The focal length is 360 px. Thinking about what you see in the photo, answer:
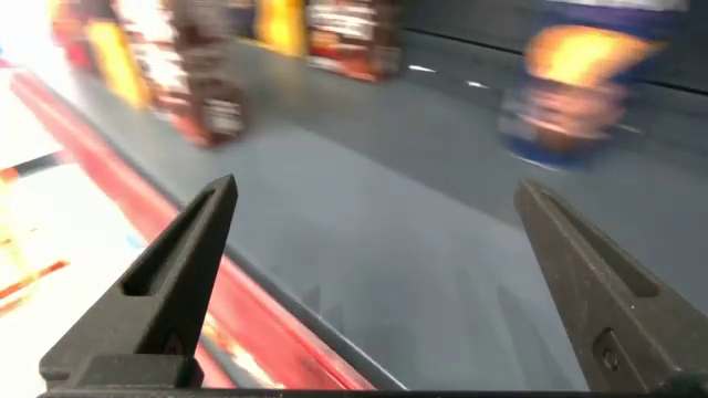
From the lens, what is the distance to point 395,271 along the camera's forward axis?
0.23 m

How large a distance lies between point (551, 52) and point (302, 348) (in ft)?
0.91

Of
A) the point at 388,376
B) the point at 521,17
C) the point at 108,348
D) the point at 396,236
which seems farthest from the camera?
the point at 521,17

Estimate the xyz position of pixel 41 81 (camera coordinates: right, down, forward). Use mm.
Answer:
(-370, -140, 419)

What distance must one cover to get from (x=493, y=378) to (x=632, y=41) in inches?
9.82

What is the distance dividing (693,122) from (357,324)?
0.35 m

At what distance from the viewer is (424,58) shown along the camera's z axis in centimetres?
43.3

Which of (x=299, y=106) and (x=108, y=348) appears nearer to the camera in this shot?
(x=108, y=348)

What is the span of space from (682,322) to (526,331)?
142 millimetres

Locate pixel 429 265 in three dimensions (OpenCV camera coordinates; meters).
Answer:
(0.049, 0.043, 0.230)

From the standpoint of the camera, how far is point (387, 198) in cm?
27.6

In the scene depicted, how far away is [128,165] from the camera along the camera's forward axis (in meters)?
0.31

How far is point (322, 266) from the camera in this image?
227 millimetres

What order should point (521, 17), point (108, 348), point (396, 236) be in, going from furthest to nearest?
point (521, 17)
point (396, 236)
point (108, 348)

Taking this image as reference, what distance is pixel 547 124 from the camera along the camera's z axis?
293 millimetres

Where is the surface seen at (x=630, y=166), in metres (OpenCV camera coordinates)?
(0.241, -0.028, 0.308)

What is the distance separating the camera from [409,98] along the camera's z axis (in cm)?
39.6

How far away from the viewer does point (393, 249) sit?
240mm

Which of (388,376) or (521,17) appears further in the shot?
(521,17)

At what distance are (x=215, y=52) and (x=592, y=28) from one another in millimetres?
284

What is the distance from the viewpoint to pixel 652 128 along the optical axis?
0.33 m

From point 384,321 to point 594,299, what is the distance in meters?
0.13

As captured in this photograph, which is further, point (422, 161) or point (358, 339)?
point (422, 161)
